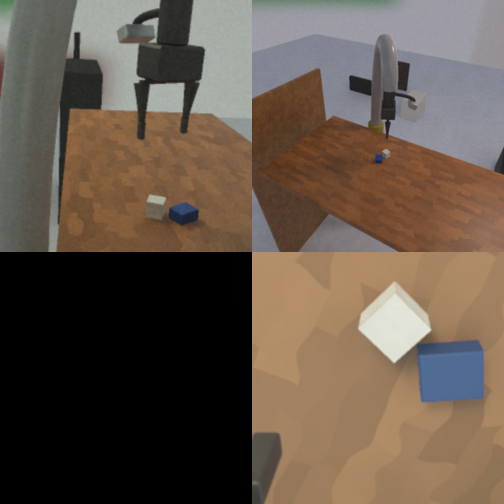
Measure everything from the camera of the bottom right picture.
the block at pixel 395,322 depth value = 26.7 centimeters
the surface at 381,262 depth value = 28.2 centimeters
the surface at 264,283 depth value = 28.9 centimeters
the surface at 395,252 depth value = 27.9 centimeters
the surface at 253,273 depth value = 28.7 centimeters
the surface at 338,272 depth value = 28.5 centimeters
